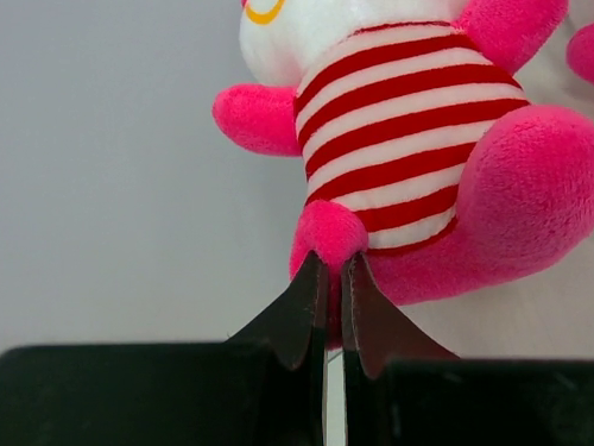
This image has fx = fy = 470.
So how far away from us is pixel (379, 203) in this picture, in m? Roughly 0.13 meters
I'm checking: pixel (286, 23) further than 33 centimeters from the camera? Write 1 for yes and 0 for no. 0
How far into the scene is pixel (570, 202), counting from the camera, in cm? Roughly 10 centimeters
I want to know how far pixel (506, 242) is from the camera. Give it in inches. Roughly 5 inches
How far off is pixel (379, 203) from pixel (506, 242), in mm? Roughly 36 millimeters
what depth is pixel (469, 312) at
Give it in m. Roughly 0.19 meters
